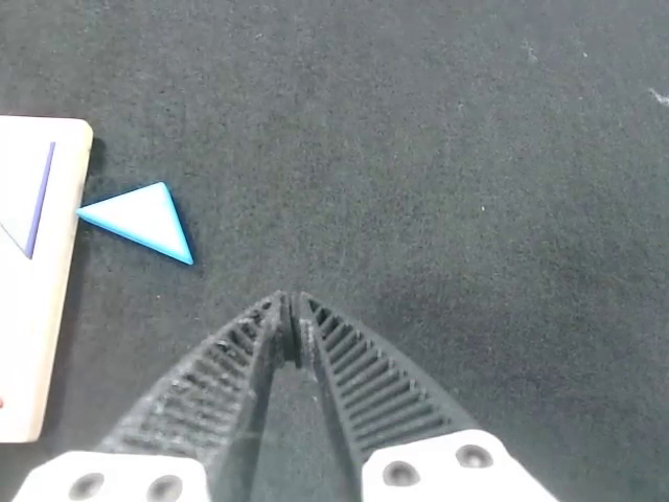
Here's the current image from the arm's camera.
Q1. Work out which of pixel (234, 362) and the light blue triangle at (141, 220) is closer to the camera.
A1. Pixel (234, 362).

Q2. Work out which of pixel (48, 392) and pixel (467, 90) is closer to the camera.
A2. Pixel (48, 392).

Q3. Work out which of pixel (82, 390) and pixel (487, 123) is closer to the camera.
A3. Pixel (82, 390).

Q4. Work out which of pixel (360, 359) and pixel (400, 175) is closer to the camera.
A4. Pixel (360, 359).

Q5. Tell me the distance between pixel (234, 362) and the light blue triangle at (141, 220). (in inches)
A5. I'd say 3.9 in.

